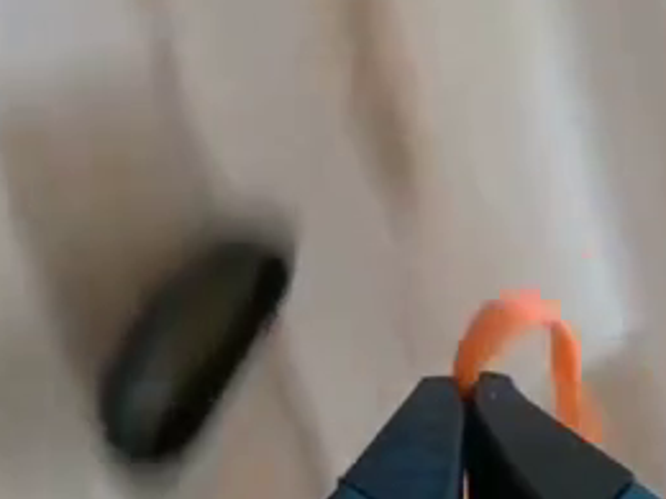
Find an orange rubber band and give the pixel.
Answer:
(523, 344)

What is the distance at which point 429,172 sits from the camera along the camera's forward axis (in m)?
0.193

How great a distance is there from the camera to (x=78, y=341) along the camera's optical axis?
0.580 ft

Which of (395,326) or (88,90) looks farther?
(395,326)

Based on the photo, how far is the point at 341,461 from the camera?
7.62 inches

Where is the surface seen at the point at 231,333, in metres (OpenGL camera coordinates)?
(-0.020, -0.017, -0.167)

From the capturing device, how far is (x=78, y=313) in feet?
0.578

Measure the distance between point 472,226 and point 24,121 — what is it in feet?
0.328

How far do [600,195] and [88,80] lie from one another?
12.2 cm

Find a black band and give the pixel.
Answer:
[193, 344]

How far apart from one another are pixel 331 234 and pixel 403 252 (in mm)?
18

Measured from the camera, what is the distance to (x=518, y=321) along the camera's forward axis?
0.655 feet

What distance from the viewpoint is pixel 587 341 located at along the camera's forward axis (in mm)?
207

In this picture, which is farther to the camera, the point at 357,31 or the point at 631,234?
the point at 631,234

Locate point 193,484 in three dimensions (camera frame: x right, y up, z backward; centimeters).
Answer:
(-3.0, -5.2, -18.5)

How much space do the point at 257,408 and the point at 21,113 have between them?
0.079 metres

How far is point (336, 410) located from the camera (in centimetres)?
19.2

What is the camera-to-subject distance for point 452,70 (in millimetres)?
192

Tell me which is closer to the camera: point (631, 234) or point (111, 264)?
point (111, 264)
